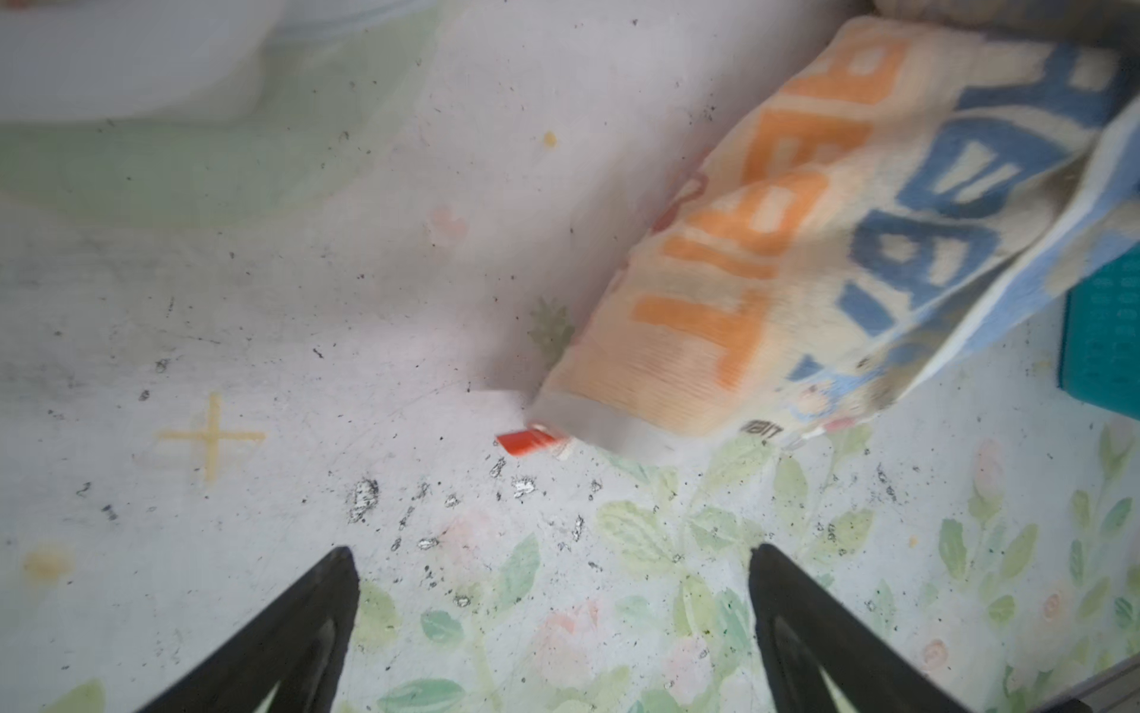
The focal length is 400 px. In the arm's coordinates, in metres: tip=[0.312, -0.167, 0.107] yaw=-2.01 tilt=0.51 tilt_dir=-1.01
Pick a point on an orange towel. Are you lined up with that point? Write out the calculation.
Orange towel: pixel (710, 278)
Where the gripper would land: (492, 452)
Error right in the image ≈ 0.069 m
Error up in the image ≈ 0.070 m
Image right, in the arm's axes = (cos(yaw), sin(yaw)) = (cos(-2.01), sin(-2.01)) = (-0.425, -0.905)
Image up, in the arm's axes = (-sin(yaw), cos(yaw)) = (0.905, -0.425)
Move = error right × image right + error up × image up = 0.069 × (-0.425, -0.905) + 0.070 × (0.905, -0.425) = (0.034, -0.092) m
Goal = tip + move = (0.312, -0.167) + (0.034, -0.092) = (0.346, -0.259) m
Length of the move = √(0.034² + (-0.092)²) = 0.098 m
Lined up (within 0.02 m)? 0.098 ≥ 0.02, so no
